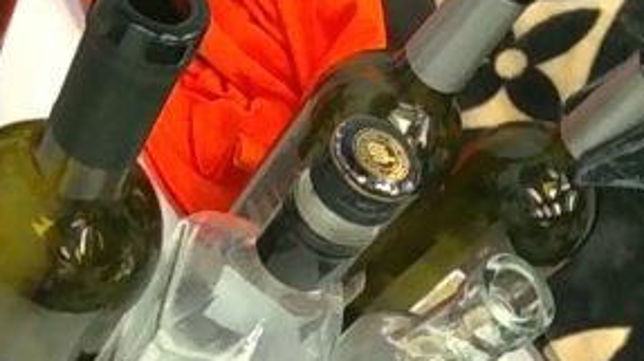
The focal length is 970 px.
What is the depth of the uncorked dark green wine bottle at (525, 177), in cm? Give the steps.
Real size ≈ 5.8 cm
Endpoints: (482, 136), (587, 236)
Size in the image = sqrt((587 - 482)^2 + (236 - 136)^2) = 145 px
Distance from the camera = focal length * real size / size in the image = 970 * 5.8 / 145 = 38.8 cm
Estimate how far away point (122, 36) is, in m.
0.24
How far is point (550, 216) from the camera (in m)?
0.38
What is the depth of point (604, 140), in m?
0.42
